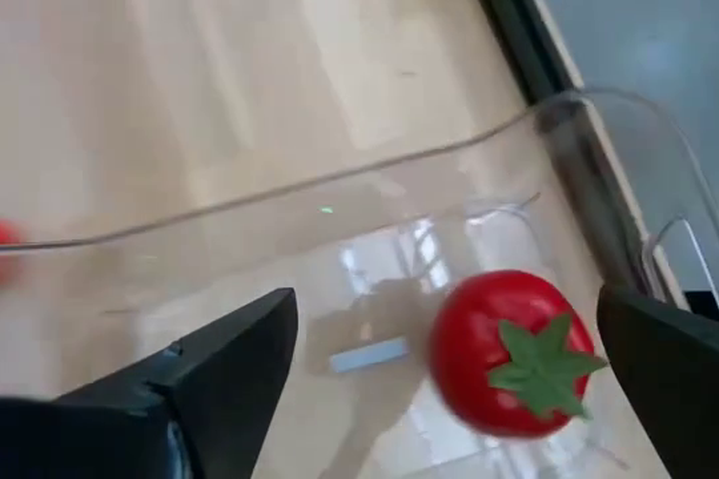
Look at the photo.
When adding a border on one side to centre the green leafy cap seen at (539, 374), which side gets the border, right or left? Right
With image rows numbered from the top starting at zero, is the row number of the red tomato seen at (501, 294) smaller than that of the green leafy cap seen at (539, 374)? Yes
